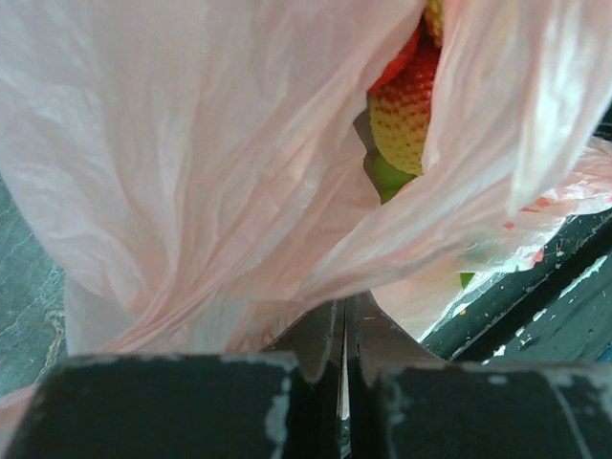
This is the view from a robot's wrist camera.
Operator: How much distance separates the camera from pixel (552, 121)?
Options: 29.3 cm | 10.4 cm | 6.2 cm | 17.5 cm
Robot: 10.4 cm
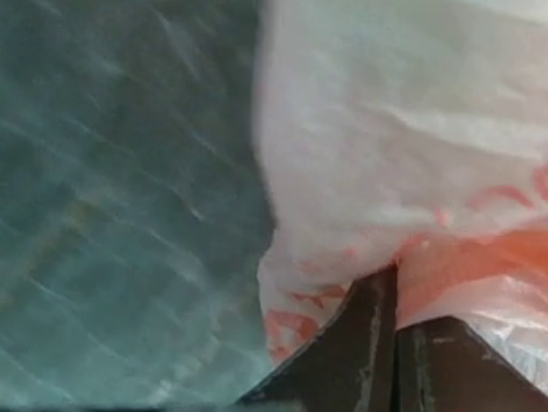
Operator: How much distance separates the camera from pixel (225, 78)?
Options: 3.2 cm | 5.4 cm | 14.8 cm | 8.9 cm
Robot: 14.8 cm
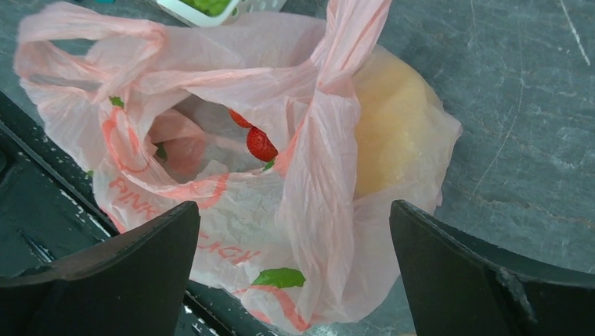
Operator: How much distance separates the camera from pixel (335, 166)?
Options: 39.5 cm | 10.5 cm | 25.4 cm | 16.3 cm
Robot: 16.3 cm
